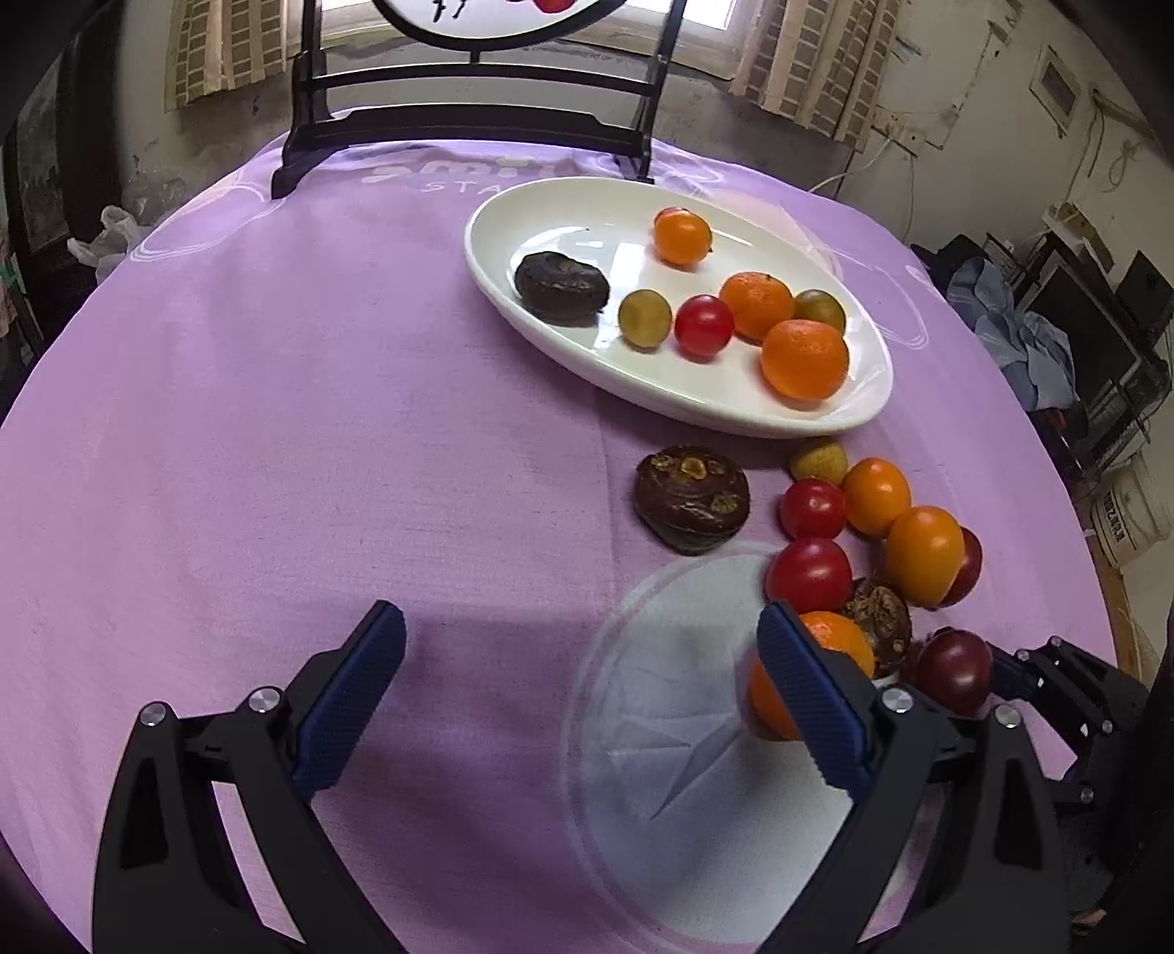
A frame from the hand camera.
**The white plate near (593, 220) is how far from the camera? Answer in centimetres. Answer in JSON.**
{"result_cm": 28.2}

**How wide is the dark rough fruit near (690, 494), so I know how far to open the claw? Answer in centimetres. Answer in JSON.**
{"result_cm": 4.2}

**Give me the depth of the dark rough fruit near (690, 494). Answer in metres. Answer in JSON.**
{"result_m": 0.149}

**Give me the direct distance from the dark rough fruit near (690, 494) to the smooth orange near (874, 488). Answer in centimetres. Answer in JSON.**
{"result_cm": 8.9}

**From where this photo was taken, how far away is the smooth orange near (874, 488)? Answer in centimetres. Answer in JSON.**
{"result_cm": 16.4}

